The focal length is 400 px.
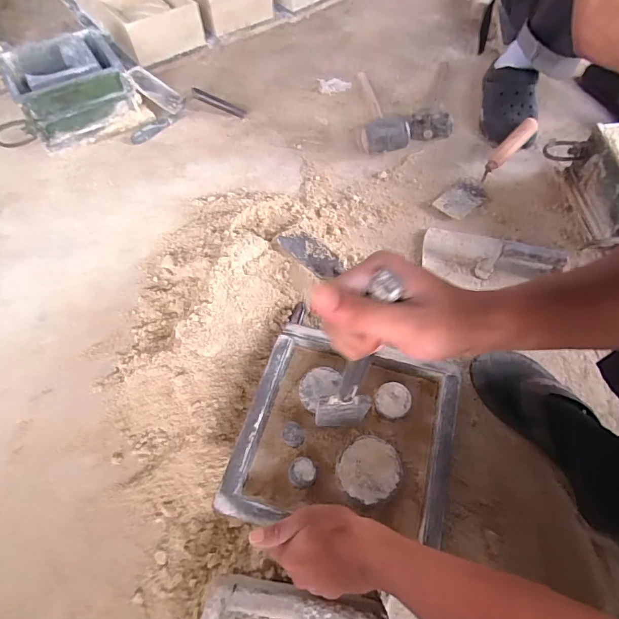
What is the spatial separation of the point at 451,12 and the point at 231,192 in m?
0.92

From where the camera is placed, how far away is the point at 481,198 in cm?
79.5

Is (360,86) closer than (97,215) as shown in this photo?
No

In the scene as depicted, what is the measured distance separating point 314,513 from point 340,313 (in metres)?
0.28

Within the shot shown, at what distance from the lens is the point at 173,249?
2.490ft

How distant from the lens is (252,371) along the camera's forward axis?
1.950 ft

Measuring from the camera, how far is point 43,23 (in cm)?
109.7

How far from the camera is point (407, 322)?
0.765ft

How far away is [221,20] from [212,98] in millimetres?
345

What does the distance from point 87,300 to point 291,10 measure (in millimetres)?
983

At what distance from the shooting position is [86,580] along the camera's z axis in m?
0.54

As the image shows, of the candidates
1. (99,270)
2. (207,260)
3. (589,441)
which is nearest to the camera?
(589,441)

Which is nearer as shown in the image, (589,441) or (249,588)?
(249,588)

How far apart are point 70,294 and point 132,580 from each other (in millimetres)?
461

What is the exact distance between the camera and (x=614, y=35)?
59.3 cm

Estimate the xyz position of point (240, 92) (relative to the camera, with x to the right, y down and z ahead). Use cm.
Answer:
(-17.0, -54.1, 97.4)

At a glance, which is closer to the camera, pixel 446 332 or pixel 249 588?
pixel 446 332

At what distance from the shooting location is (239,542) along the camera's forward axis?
0.54 meters

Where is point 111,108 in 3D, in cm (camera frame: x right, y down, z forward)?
(-42.4, -43.3, 85.5)

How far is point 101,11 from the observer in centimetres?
96.7

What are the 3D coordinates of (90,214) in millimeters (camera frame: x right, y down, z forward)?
(-429, -189, 795)

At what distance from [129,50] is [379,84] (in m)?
0.65

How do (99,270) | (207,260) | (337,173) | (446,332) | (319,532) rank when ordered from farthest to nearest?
(337,173) > (99,270) > (207,260) > (319,532) > (446,332)
